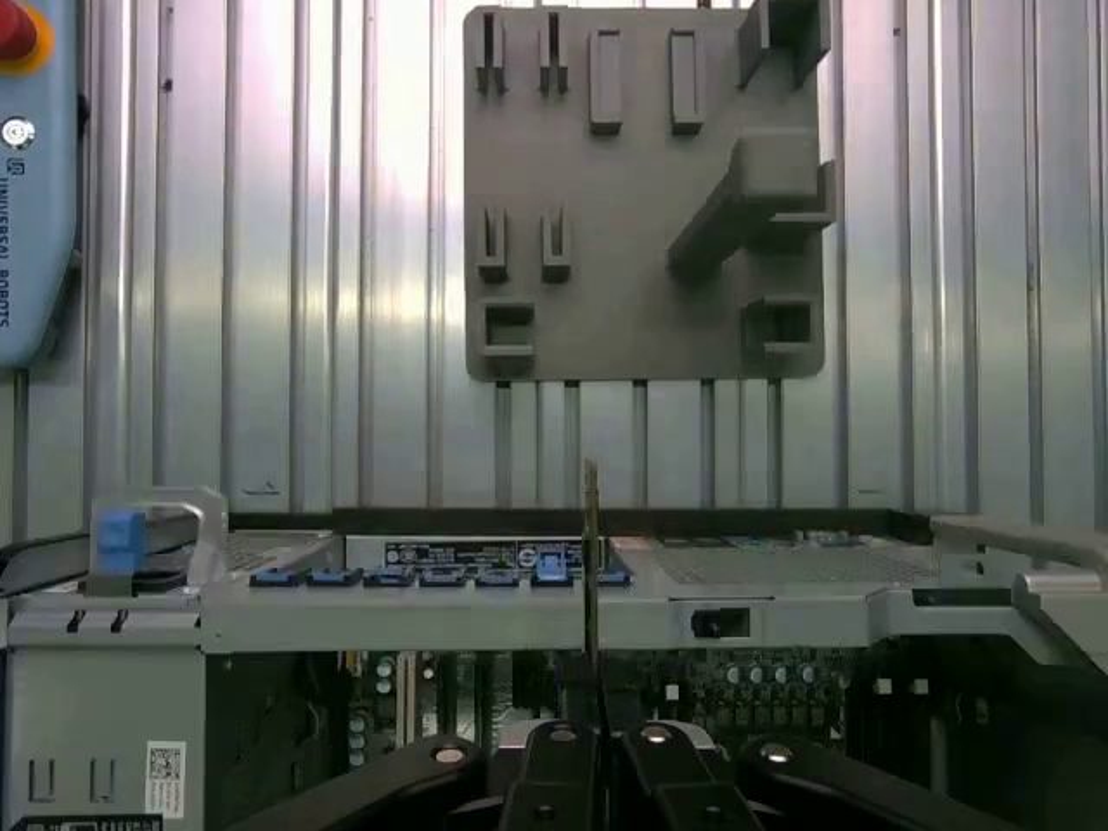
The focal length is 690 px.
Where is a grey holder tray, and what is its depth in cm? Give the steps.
Position in the image: (651, 194)
Edges: (466, 194), (835, 187)
Apparent size = √((835 − 466)² + (194 − 187)²) = 369 px
Real size ≈ 20.2 cm
Distance from the camera = focal length × real size ÷ apparent size = 690 × 20.2 ÷ 369 = 37.8 cm
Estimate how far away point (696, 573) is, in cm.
27.5
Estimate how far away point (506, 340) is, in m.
0.377
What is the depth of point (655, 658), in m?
0.376
